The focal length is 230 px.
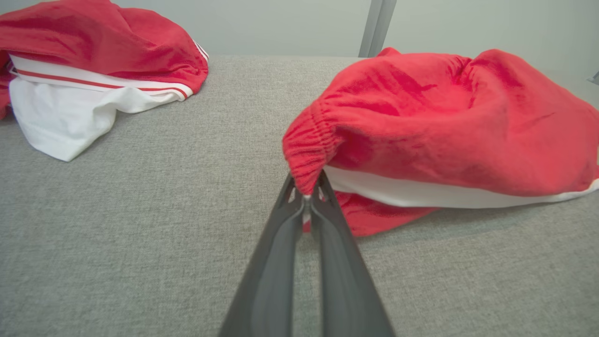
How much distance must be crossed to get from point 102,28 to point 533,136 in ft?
1.17

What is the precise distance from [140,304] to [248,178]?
9.2 cm

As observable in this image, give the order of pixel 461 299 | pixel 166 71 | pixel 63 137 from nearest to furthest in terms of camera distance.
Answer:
pixel 461 299, pixel 63 137, pixel 166 71

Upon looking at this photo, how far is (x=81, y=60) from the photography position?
0.663 ft

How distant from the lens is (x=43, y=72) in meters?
0.19

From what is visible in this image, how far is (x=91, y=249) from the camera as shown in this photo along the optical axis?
126 millimetres

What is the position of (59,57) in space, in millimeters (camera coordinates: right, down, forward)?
(-211, -92, 190)

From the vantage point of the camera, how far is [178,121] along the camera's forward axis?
0.672ft

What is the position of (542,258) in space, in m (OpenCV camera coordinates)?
(0.160, 0.064, 0.141)

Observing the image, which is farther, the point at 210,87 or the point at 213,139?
the point at 210,87

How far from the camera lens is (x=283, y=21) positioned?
57.9 centimetres

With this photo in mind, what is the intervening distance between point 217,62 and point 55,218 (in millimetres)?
241

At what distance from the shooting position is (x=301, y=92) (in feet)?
0.83

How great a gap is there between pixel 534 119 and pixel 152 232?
0.28m

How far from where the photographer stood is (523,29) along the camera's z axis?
67.8cm

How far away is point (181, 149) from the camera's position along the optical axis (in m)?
0.18

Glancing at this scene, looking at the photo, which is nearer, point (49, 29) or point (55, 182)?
point (55, 182)

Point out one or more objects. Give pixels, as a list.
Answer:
- gathered waistband (306, 150)
- white band (421, 193)
